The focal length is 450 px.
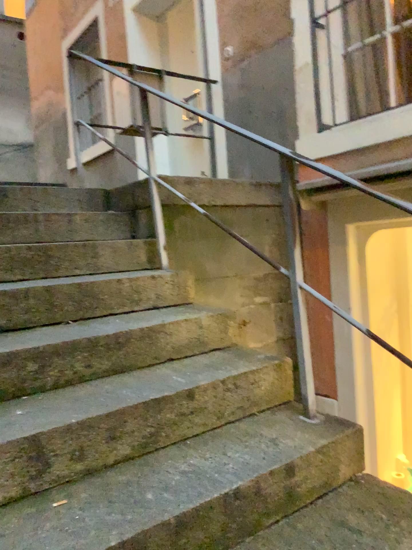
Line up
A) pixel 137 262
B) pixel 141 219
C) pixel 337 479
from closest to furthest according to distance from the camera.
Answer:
1. pixel 337 479
2. pixel 137 262
3. pixel 141 219

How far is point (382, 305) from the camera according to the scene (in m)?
2.96

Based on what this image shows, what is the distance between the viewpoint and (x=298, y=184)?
281cm

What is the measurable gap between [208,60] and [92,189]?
1579 millimetres

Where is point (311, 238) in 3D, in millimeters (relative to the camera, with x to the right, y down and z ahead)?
(691, -198, 2959)

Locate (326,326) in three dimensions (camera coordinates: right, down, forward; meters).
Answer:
(0.77, 0.37, 2.90)

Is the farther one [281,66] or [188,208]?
[281,66]

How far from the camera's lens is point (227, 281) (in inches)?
110

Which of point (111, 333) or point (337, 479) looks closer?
point (337, 479)

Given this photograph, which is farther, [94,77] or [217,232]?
[94,77]

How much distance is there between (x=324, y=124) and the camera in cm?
301

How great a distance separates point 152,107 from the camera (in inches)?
155

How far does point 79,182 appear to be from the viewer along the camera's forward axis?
2941 mm

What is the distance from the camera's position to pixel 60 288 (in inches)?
73.6

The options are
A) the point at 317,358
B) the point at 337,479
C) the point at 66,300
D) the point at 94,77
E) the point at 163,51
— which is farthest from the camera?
the point at 163,51

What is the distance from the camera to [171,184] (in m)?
2.61

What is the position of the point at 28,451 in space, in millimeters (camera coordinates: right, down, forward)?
(-461, 474, 1183)

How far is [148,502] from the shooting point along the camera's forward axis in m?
1.11

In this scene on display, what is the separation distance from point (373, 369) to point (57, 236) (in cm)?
215

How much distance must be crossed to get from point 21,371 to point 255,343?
167 centimetres

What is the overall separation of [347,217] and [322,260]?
1.08ft

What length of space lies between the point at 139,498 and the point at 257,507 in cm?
34

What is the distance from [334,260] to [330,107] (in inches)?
42.9
